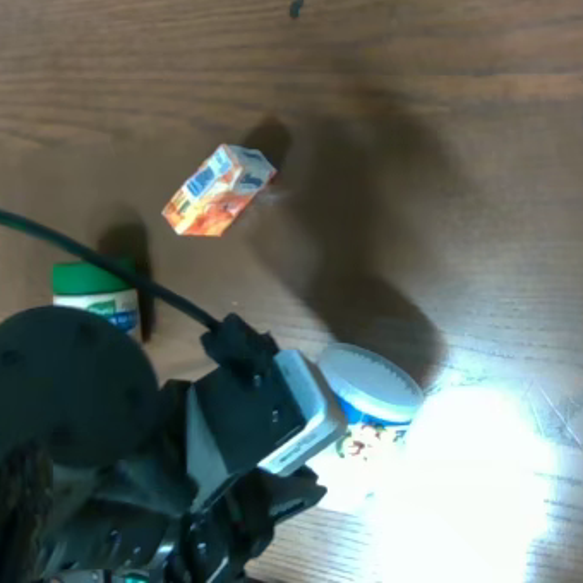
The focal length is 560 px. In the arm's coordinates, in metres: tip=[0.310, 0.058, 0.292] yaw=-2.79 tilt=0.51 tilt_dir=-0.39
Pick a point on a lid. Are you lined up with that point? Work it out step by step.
Lid: pixel (371, 383)
Going straight down, the gripper lands at: (497, 286)
Error right in the picture: about -0.074 m
Error up in the picture: about -0.062 m
Picture right, in the arm's axes = (cos(yaw), sin(yaw)) = (cos(-2.79), sin(-2.79)) = (-0.939, -0.344)
Picture up, in the arm's axes = (-sin(yaw), cos(yaw)) = (0.344, -0.939)
Move = error right * picture right + error up * picture up = -0.074 * (-0.939, -0.344) + (-0.062) * (0.344, -0.939) = (0.048, 0.084) m
New position = tip + move = (0.310, 0.058) + (0.048, 0.084) = (0.358, 0.142) m
Length of the move = sqrt(0.048^2 + 0.084^2) = 0.097 m
Lined up (within 0.02 m)? 0.097 >= 0.02, so no
